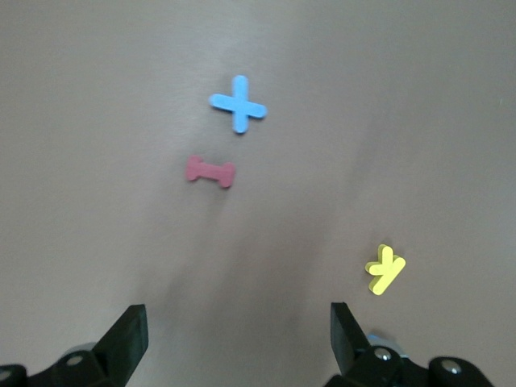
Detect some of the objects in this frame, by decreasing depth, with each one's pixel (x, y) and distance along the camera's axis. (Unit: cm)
yellow letter-shaped piece: [389, 265]; 22.9 cm
pink bone-shaped piece: [195, 169]; 20.9 cm
blue cross-shaped piece: [243, 109]; 20.9 cm

